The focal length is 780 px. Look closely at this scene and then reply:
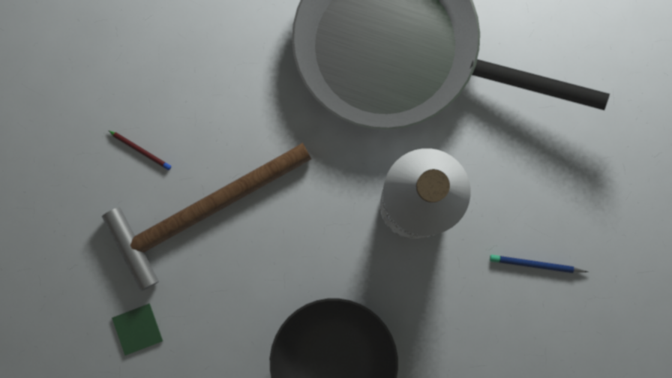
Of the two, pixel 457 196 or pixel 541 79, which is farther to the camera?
pixel 541 79

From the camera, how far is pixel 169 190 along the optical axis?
103.6 centimetres

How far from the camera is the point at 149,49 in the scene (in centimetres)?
105.3

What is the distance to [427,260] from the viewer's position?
101.5 cm

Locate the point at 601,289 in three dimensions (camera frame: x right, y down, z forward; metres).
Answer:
(0.341, 0.130, 1.003)

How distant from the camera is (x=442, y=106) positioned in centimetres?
98.8

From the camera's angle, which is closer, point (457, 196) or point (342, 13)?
point (457, 196)

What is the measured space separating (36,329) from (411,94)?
0.583 metres

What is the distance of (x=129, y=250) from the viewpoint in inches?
39.58

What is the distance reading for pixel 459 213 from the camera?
77.6 cm

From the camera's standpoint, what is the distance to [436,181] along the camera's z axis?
71.2 cm

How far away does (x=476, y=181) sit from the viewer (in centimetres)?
102.1

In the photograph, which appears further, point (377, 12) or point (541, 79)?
point (377, 12)

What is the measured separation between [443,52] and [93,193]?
19.72 inches

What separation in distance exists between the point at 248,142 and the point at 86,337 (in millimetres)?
333

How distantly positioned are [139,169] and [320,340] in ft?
1.084

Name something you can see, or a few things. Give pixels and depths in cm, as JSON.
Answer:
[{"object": "pen", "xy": [535, 264], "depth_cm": 100.0}, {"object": "tile", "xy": [137, 329], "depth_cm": 101.9}, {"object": "bottle", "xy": [424, 194], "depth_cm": 71.1}, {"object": "pan", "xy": [402, 60], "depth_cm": 103.3}]

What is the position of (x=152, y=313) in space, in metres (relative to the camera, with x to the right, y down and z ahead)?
(-0.240, 0.162, 1.021)
